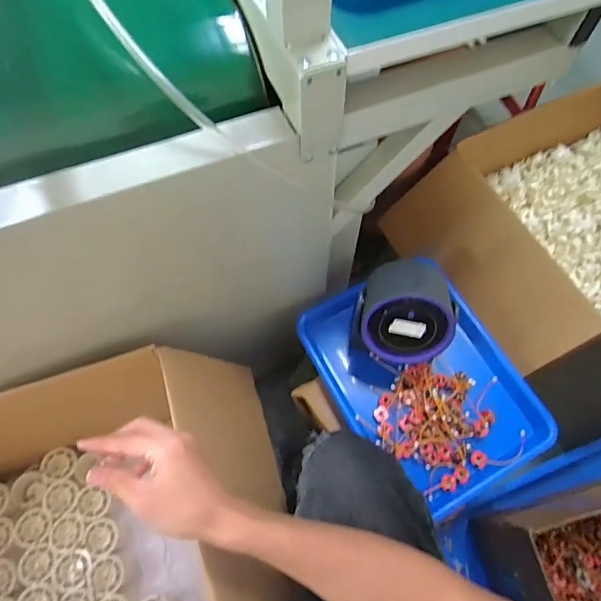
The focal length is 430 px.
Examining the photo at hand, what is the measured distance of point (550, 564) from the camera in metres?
0.747

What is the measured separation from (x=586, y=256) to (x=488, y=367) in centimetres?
51.5

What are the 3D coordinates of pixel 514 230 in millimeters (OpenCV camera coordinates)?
(350, -113, 687)

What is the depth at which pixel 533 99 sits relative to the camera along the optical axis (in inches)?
41.39

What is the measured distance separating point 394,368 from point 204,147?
0.410m

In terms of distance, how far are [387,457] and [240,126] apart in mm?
373

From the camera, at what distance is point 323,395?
63.1 cm

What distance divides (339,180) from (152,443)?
347 mm

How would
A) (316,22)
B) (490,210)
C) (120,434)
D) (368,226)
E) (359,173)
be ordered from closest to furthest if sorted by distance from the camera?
(316,22) < (120,434) < (359,173) < (490,210) < (368,226)

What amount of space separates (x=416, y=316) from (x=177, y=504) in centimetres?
33.2

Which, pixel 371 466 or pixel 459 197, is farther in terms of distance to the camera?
pixel 459 197

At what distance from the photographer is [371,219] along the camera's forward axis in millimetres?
953

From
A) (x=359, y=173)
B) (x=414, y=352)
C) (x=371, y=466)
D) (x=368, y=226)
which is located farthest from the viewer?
(x=368, y=226)

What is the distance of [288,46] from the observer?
0.337 meters

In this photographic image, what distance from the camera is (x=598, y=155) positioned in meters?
0.979

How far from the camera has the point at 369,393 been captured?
2.034ft

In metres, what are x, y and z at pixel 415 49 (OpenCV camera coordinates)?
(0.100, -0.215, 0.369)

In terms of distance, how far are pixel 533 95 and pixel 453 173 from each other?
50.5cm

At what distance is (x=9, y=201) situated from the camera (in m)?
0.347

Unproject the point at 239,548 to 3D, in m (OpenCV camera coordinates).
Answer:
(-0.051, 0.210, 0.365)

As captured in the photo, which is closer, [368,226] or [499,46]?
[499,46]

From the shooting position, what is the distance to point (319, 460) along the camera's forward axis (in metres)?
0.466

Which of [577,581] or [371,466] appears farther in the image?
[577,581]
